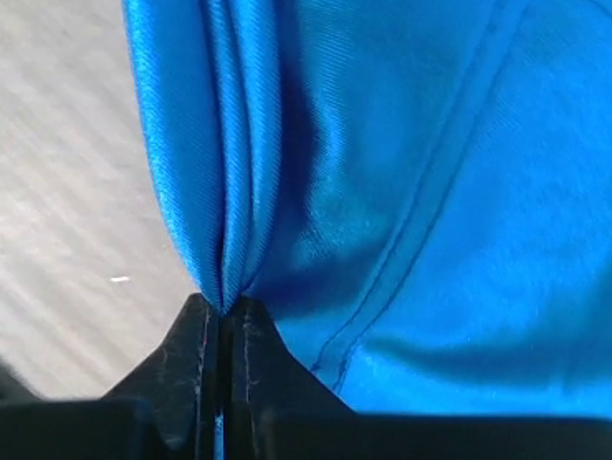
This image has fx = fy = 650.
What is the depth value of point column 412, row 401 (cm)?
The estimated depth of point column 412, row 401 from the camera is 15.6 centimeters.
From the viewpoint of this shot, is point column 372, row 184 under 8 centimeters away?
No.
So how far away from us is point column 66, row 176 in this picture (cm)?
From the lens, point column 66, row 176 is about 14.7 centimeters away.
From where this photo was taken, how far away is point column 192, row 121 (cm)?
The depth of point column 192, row 121 is 12.3 centimeters.
